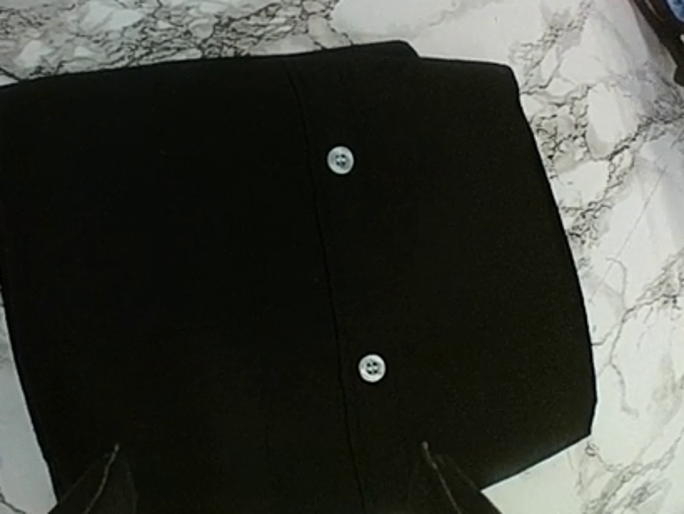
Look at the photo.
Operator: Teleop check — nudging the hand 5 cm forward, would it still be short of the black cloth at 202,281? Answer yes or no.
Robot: yes
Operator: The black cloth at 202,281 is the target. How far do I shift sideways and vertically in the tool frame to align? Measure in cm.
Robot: left by 2.6 cm, then down by 3.0 cm
